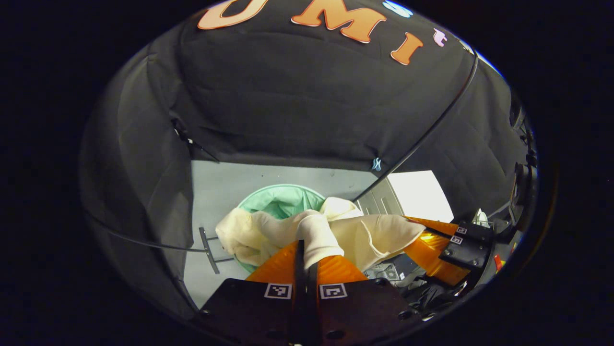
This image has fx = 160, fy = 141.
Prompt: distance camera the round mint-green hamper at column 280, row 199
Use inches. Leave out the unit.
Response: 24.3

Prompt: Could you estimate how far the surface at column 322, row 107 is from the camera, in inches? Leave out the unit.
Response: 28.4

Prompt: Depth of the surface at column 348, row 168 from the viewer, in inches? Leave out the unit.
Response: 53.7

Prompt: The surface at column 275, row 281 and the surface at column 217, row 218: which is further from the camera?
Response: surface at column 217, row 218

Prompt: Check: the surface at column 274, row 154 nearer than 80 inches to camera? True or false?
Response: True.

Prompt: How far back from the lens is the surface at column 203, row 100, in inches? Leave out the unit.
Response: 22.3

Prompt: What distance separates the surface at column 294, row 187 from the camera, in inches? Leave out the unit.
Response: 22.7

